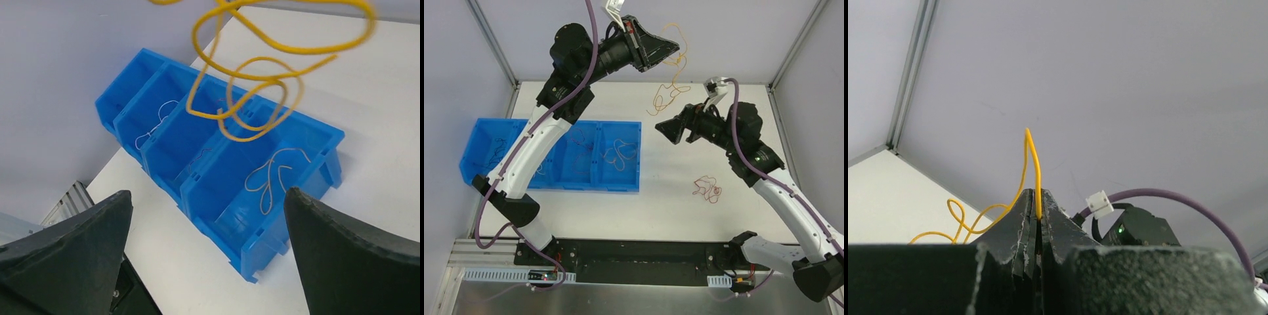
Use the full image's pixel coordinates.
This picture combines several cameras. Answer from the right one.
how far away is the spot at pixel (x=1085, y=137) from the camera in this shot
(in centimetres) I'd estimate 71.8 centimetres.
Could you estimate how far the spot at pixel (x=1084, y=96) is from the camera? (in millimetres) 676 millimetres from the camera.
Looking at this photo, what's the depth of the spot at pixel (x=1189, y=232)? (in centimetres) I'd estimate 75.2 centimetres.
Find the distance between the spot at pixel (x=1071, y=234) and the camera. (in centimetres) Close to 8.5 centimetres.
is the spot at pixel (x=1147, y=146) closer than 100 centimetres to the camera yes
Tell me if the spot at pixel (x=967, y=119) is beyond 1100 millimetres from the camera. no
